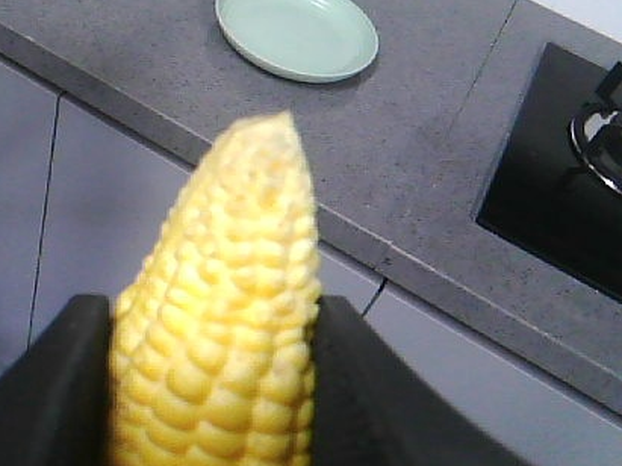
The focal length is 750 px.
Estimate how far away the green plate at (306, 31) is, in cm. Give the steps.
Physical size ≈ 19.4 cm
Opposite edges: (217, 2), (375, 54)
Size in pixels = √((375 - 217)² + (54 - 2)²) = 166 px
Depth = focal length · physical size / size in pixels = 750 · 19.4 / 166 = 87.7 cm
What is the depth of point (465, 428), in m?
0.081
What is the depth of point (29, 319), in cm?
116.3
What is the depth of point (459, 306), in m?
0.697
